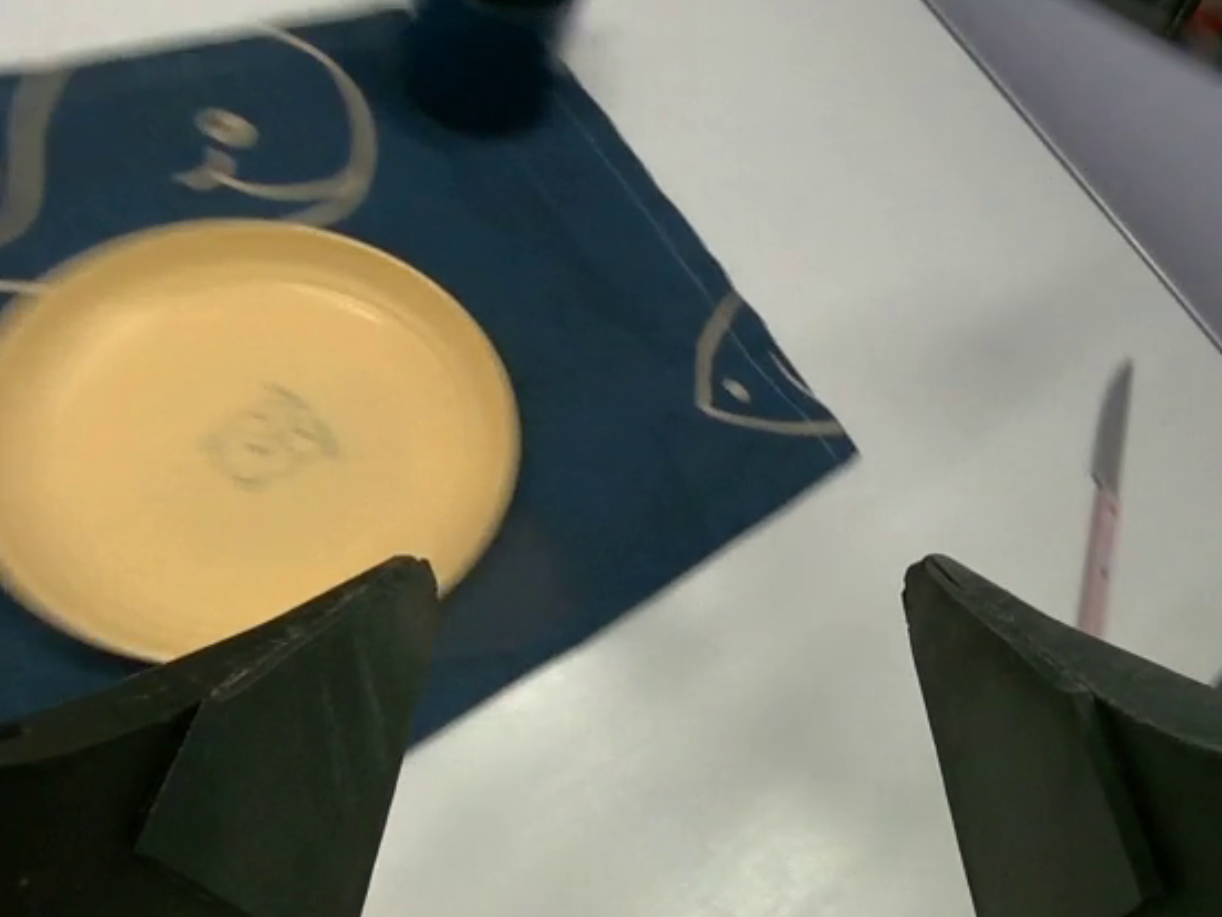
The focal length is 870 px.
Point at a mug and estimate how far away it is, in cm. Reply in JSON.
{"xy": [483, 12], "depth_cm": 40.4}
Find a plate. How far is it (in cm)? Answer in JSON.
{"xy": [246, 410], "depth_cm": 36.2}
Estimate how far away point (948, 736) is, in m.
0.128
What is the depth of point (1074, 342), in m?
0.577
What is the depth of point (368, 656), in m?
0.122
